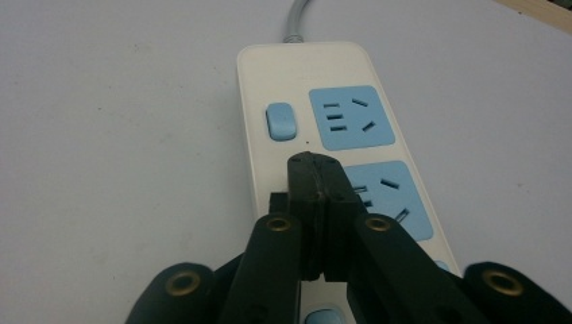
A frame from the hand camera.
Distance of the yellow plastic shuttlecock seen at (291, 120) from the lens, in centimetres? No yellow plastic shuttlecock in view
At which pixel can you see a socket, and how far away, in centimetres? (387, 196), 11.7 cm
what depth is the power strip seen at (317, 101) at
In centimetres, please. 13.6 cm
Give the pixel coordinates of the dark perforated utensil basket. Not found
